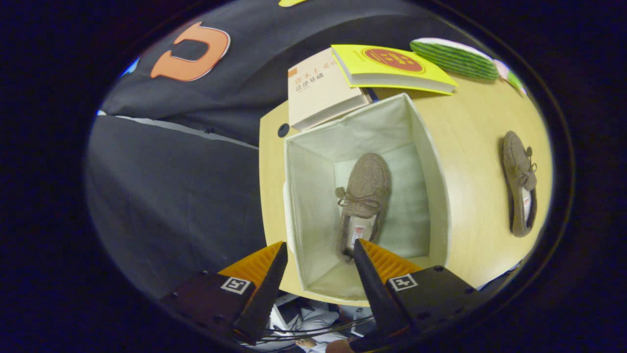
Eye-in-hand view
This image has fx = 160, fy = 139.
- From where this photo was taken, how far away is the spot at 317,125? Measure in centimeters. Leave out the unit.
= 32.6
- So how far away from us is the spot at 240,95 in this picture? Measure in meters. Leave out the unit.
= 0.505
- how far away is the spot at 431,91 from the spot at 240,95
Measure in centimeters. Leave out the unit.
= 66.4
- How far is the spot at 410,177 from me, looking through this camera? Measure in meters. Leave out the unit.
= 0.278
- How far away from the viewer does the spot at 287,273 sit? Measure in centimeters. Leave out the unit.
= 42.9
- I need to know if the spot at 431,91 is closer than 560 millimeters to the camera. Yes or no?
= Yes.
